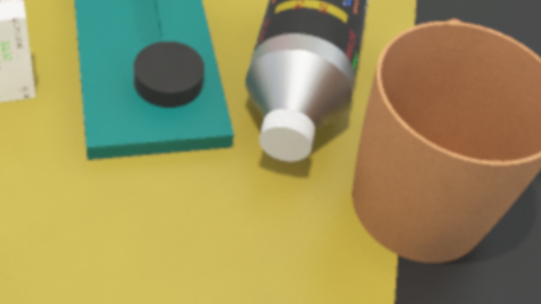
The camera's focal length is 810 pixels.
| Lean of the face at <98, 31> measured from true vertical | 90 deg |
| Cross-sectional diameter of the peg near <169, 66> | 44 millimetres |
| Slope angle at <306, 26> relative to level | 6 deg |
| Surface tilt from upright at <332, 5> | 74 deg |
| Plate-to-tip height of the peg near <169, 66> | 14 millimetres |
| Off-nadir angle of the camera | 39 deg |
